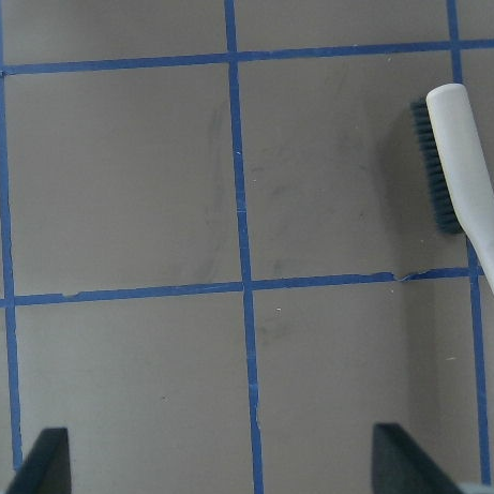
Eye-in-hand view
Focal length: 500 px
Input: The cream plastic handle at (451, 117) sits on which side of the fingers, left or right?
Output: right
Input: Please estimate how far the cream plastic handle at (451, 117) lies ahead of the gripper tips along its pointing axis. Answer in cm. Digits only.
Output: 32.0
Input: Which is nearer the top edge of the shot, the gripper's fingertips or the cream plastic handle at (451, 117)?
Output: the cream plastic handle at (451, 117)
